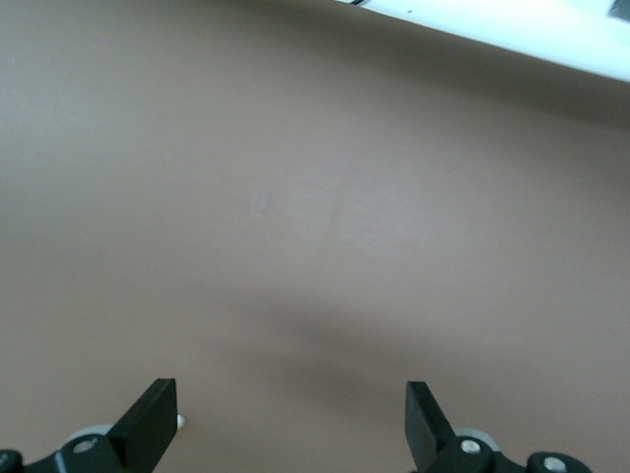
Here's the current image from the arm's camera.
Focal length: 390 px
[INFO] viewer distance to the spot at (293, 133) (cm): 49.8
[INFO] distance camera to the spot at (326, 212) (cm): 48.9
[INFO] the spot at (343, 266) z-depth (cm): 48.4
